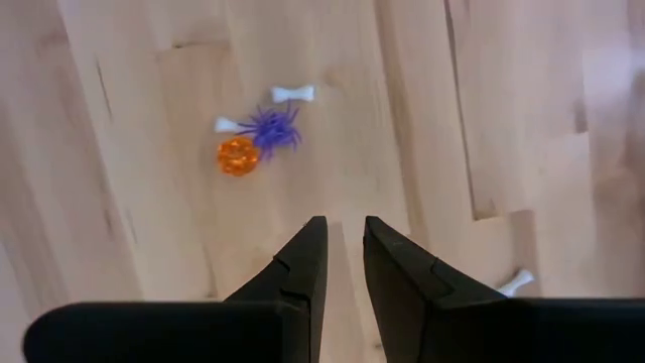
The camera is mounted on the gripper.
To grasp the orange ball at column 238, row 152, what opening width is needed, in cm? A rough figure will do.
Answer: 2 centimeters.
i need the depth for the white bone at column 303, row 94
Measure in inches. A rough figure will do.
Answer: 8 inches.
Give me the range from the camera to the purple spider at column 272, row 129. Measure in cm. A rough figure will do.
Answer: 19 centimeters.
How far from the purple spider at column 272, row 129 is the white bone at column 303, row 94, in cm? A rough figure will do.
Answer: 3 centimeters.
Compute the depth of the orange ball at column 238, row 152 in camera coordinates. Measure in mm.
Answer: 191 millimeters.
